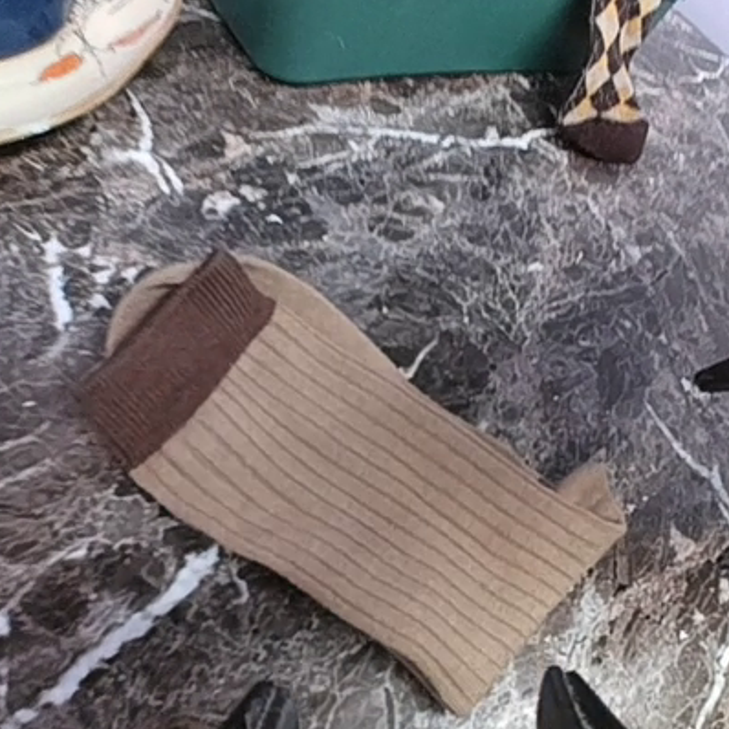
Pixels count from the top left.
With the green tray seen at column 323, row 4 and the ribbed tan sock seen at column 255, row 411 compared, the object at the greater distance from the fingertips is the green tray.
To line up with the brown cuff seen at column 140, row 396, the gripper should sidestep left.
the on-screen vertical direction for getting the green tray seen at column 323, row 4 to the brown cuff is down
